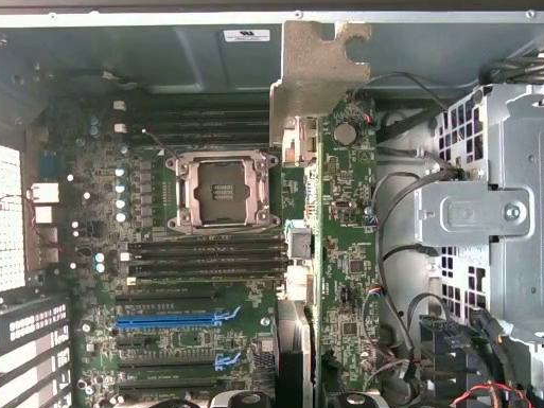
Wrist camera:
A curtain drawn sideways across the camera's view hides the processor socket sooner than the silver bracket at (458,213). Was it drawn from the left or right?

left

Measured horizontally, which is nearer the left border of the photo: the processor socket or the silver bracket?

the processor socket

